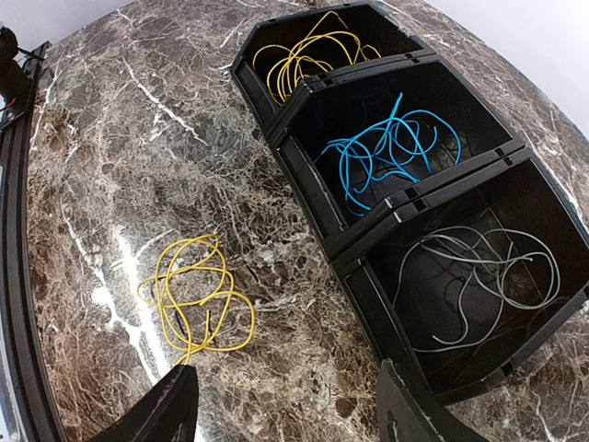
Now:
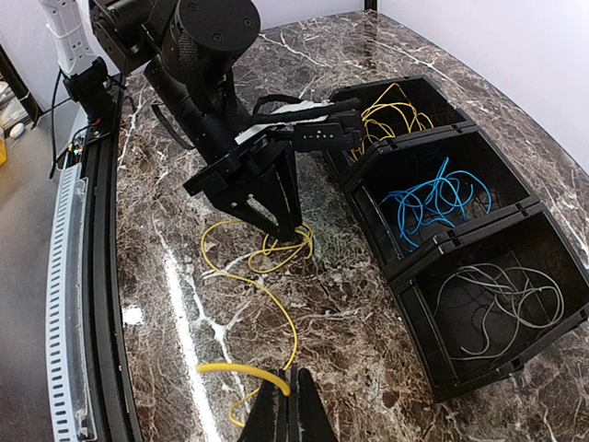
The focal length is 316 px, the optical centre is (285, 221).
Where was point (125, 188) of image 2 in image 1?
[36, 172]
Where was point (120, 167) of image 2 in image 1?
[31, 149]
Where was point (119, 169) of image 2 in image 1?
[30, 152]
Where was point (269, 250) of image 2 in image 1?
[183, 228]
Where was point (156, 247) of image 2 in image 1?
[65, 237]
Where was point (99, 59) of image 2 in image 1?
[7, 30]
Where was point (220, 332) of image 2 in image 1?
[135, 336]
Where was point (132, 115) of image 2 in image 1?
[47, 89]
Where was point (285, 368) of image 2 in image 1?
[212, 376]
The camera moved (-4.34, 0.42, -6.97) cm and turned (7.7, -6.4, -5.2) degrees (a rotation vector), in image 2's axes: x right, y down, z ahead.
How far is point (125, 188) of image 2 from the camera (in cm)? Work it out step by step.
Same point in image 1: (36, 172)
Lens distortion: too large to triangulate
Depth ≈ 43.6 cm
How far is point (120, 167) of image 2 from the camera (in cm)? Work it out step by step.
Same point in image 1: (31, 149)
Lens distortion: too large to triangulate
Depth ≈ 46.7 cm
